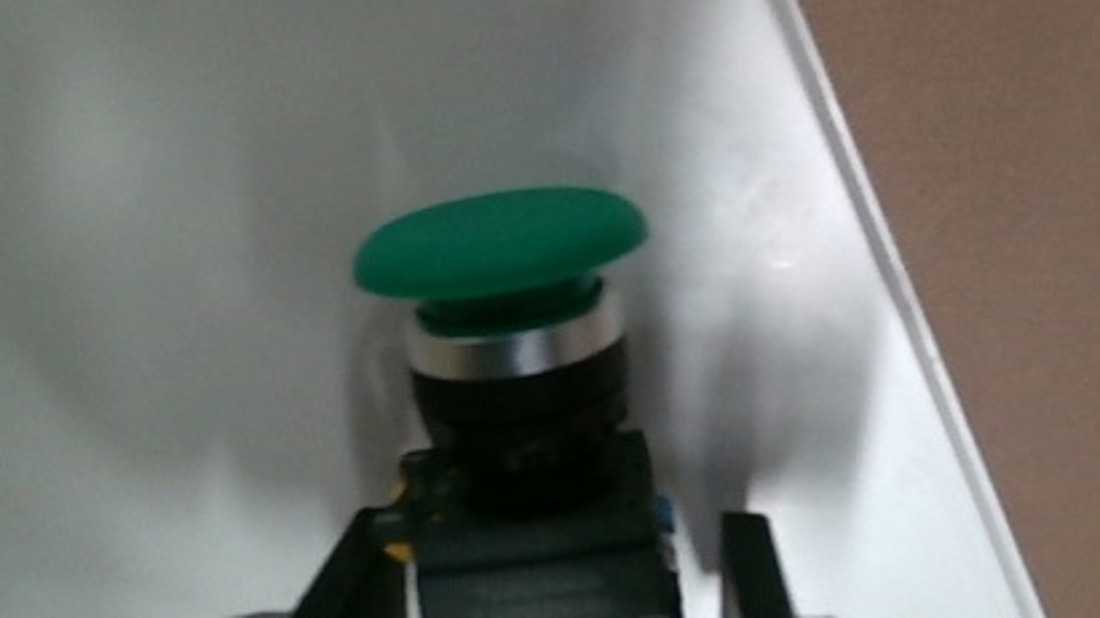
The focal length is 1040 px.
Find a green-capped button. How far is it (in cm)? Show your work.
Location: (509, 258)
Opposite edges: (354, 271), (629, 249)
Apparent size = √((629 − 354)² + (271 − 249)²) = 276 px
Real size ≈ 3.6 cm
Depth = focal length × real size / apparent size = 1040 × 3.6 / 276 = 13.6 cm
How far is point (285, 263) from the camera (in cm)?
15.6
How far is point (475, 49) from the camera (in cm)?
15.2
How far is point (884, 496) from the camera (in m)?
0.168
